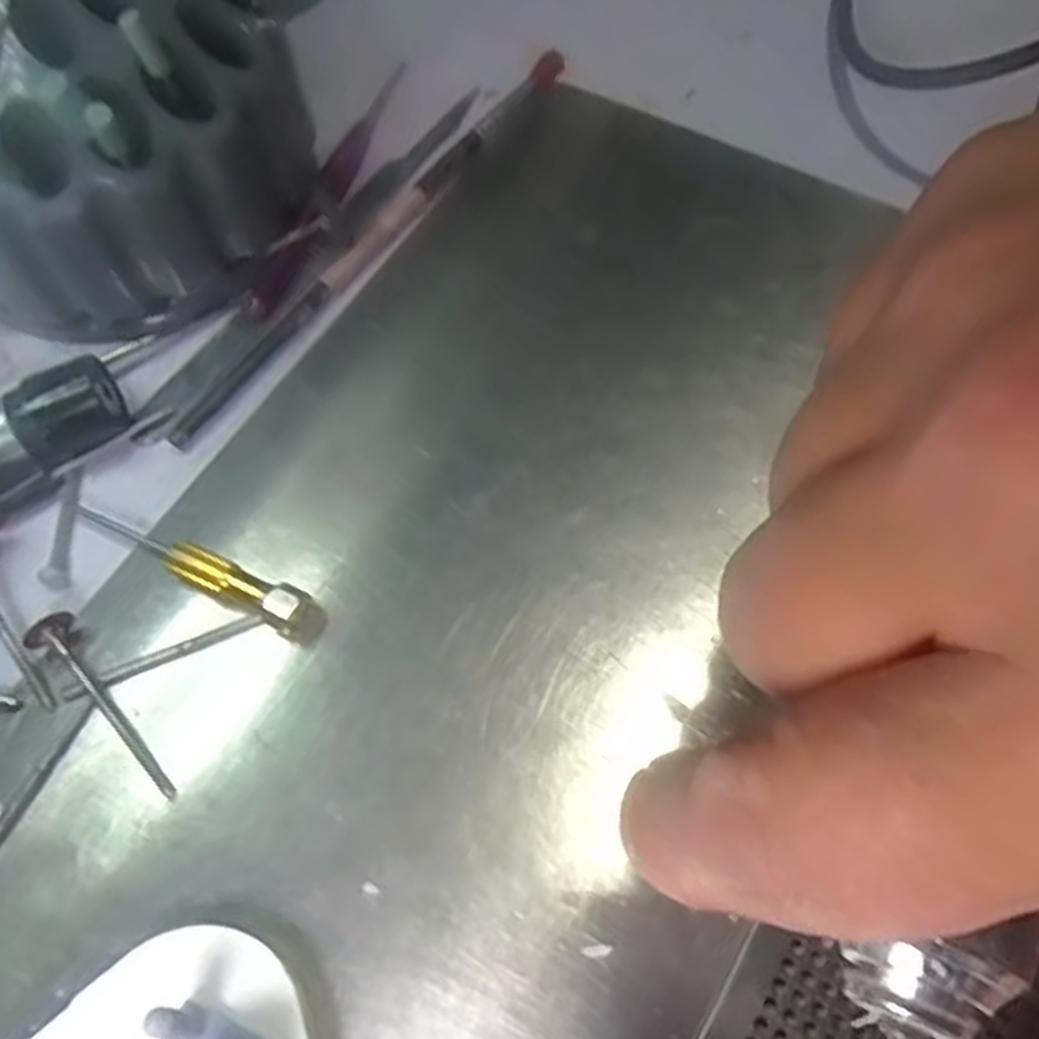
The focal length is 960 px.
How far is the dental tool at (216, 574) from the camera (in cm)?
21.0
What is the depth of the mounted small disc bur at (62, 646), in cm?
19.7
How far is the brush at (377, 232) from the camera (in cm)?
25.4
